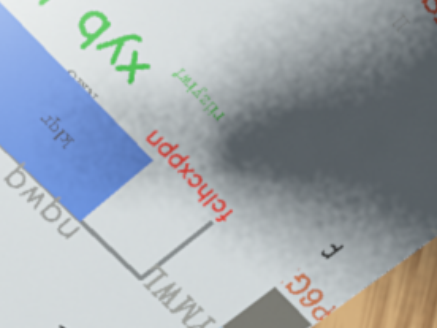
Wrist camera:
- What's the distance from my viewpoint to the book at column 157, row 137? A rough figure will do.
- about 8 inches
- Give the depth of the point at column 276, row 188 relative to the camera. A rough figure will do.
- about 8 inches
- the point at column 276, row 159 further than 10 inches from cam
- no
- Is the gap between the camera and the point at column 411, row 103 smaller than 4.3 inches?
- no
